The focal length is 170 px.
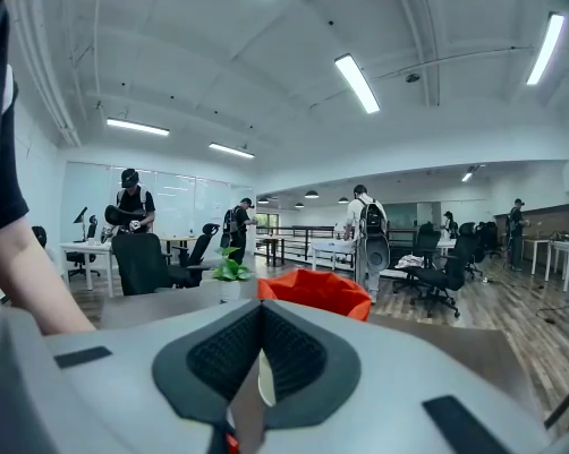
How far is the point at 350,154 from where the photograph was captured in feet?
12.089

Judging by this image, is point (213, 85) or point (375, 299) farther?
point (213, 85)

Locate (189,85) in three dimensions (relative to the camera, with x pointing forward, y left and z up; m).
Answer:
(2.404, 1.789, 2.774)

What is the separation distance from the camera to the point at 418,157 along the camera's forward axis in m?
2.743

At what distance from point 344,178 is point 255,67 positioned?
294.4 cm

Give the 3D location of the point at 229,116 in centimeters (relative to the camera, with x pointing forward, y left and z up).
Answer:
(360.1, 131.6, 275.4)

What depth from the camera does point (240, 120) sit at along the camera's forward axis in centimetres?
383.4

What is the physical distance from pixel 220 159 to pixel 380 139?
14.622ft

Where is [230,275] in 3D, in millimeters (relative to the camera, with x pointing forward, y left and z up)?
(642, 210, -195)

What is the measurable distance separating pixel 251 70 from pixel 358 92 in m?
1.926

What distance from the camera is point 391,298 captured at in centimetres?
225.0

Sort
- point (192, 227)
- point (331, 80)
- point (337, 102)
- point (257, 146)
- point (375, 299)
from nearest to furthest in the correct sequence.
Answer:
point (375, 299), point (331, 80), point (337, 102), point (192, 227), point (257, 146)

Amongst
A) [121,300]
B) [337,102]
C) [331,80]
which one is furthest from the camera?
[337,102]

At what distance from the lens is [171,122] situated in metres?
3.306

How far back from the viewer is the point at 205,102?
2986mm

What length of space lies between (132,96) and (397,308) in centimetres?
577.7

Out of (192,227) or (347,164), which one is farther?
(192,227)

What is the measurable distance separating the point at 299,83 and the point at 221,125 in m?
2.104

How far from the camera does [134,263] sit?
85.1 centimetres

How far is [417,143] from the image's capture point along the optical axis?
271.4cm

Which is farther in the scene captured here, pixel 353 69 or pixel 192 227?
pixel 192 227

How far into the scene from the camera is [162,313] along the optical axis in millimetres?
503

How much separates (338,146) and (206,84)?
10.591 ft
